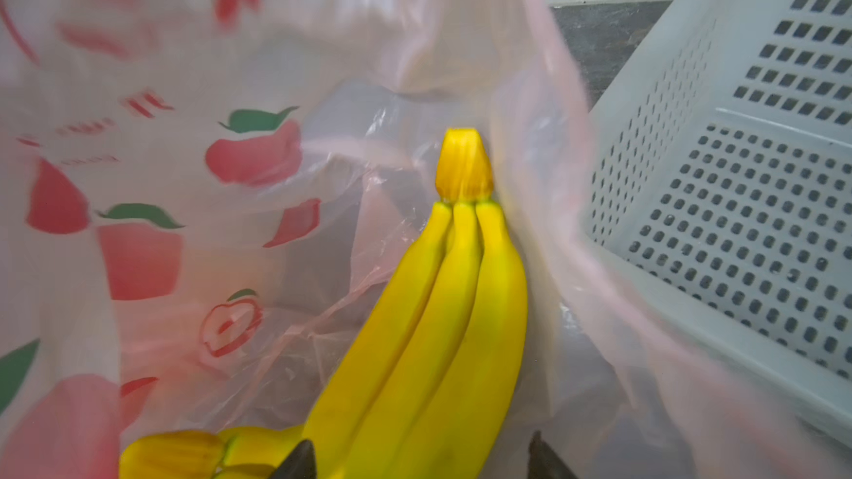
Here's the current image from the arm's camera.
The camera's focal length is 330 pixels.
The separation between the fingertips and the banana @ 431,331 measures 8.0 cm.
